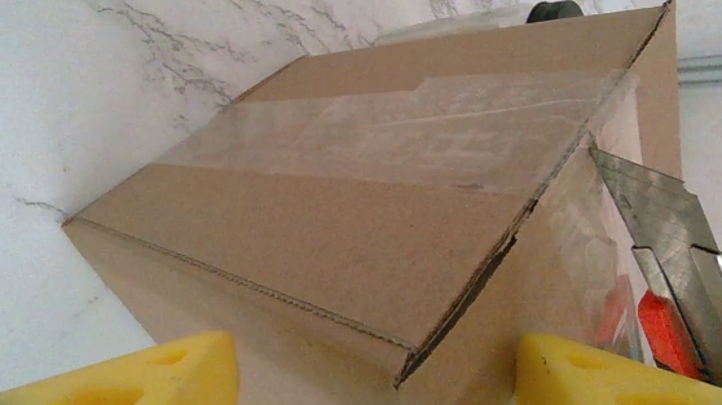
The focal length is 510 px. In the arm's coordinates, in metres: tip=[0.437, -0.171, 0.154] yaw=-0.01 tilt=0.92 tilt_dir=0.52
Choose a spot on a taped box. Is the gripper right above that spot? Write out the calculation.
Taped box: at (395, 210)
Going straight down, the gripper lands at: (374, 360)
Error right in the image ≈ 0.014 m
Error up in the image ≈ 0.026 m
Image right, in the arm's axes = (cos(yaw), sin(yaw)) = (cos(-0.01), sin(-0.01)) = (1.000, -0.010)
Image up, in the arm's axes = (-sin(yaw), cos(yaw)) = (0.010, 1.000)
Move = error right × image right + error up × image up = 0.014 × (1.000, -0.010) + 0.026 × (0.010, 1.000) = (0.014, 0.026) m
Target = tip + move = (0.437, -0.171) + (0.014, 0.026) = (0.451, -0.145) m
Length of the move = √(0.014² + 0.026²) = 0.030 m
Lined up (within 0.02 m)? 0.030 ≥ 0.02, so no
